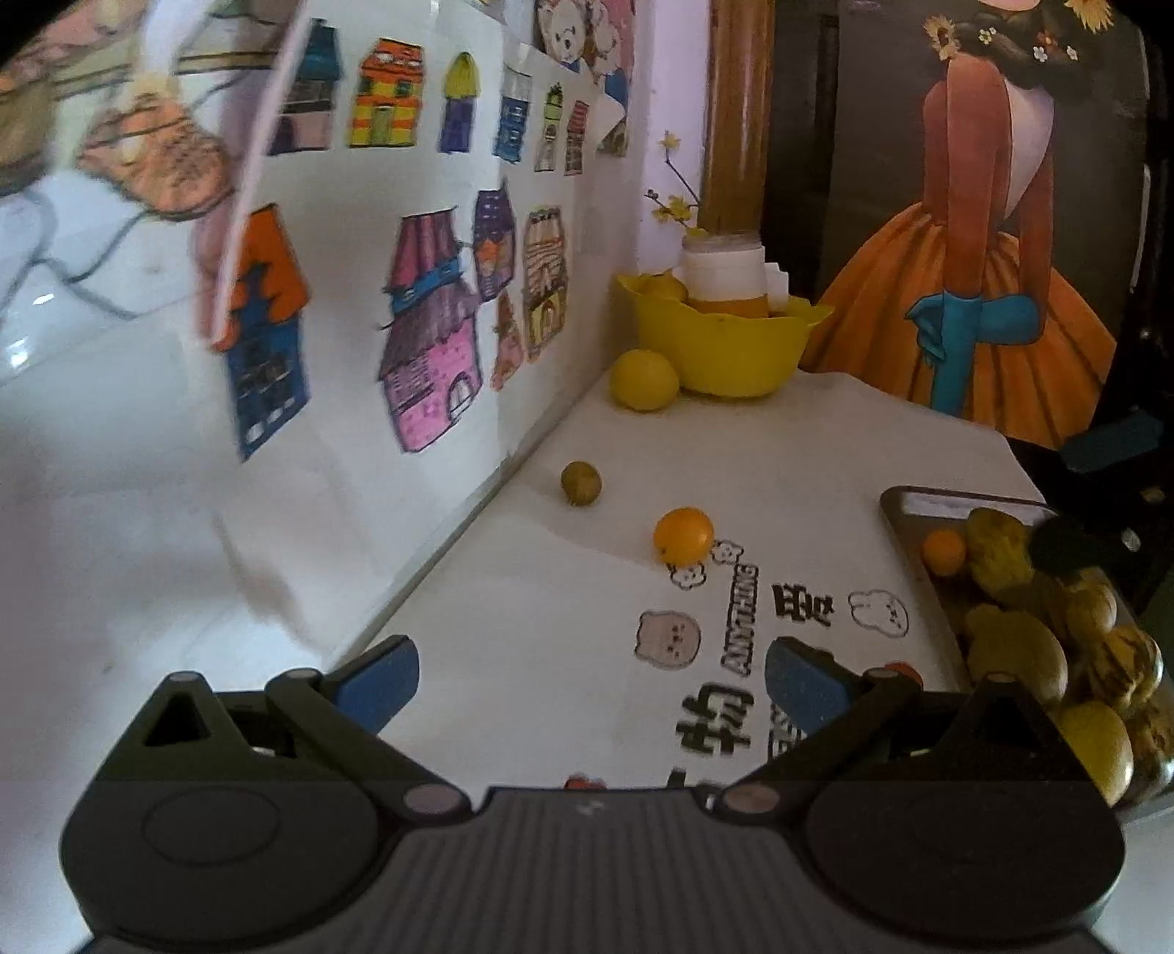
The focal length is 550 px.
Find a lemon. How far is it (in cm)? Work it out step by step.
Pixel: (646, 382)
Opposite edges: (610, 380), (679, 380)
Size in pixels = 679 - 610 = 69 px
True size ~ 6.2 cm
Distance from the camera = focal length * true size / size in pixels = 550 * 6.2 / 69 = 49.4 cm
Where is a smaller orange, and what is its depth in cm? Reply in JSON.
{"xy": [943, 551], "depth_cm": 30.2}
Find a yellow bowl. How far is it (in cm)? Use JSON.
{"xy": [727, 356], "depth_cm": 47.1}
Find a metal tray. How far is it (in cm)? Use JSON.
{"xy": [915, 511], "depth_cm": 37.3}
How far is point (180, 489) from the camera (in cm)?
13.3
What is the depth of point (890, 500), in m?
0.372
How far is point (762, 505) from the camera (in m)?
0.374
